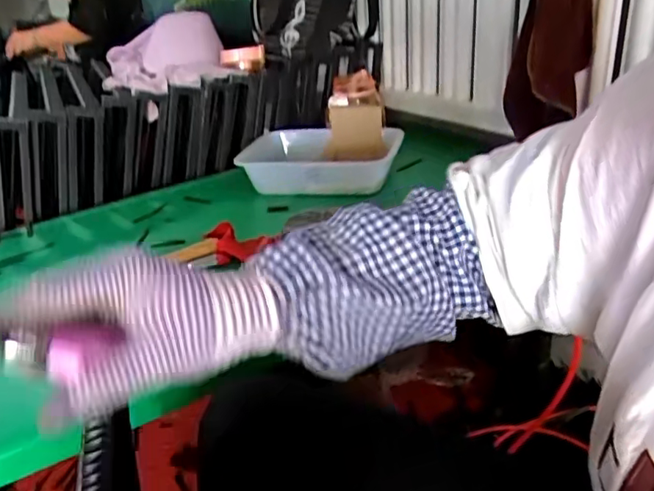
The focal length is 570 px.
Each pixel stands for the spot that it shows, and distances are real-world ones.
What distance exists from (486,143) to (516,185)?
2.520 feet

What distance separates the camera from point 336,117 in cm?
109.9

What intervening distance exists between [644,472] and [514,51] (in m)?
0.86

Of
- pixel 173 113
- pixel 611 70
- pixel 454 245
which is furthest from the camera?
pixel 173 113

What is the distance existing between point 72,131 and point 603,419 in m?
0.95

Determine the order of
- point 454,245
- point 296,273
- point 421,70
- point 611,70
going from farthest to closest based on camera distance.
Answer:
point 421,70 > point 611,70 > point 454,245 > point 296,273

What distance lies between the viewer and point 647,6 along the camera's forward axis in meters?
0.79

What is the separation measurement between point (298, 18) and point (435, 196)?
878mm

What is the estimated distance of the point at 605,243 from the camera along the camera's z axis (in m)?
0.33

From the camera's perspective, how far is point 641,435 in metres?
0.28

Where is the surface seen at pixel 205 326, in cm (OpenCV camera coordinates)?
(-6.8, 4.5, 31.9)

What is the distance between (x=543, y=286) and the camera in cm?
38.3

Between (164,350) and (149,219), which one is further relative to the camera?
(149,219)

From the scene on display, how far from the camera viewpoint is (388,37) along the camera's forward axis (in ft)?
4.23

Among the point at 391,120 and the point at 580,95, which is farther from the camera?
the point at 391,120

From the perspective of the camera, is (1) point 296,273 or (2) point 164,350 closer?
(2) point 164,350

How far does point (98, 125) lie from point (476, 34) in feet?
2.33

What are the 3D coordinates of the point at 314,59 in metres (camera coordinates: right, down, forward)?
(-0.027, -0.387, 1.194)

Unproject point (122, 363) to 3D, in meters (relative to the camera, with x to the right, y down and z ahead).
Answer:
(-0.106, 0.061, 0.296)

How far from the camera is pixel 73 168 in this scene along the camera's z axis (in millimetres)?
1032

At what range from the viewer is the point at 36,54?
1943mm

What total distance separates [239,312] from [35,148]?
0.80 metres

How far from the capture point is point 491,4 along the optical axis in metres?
1.02
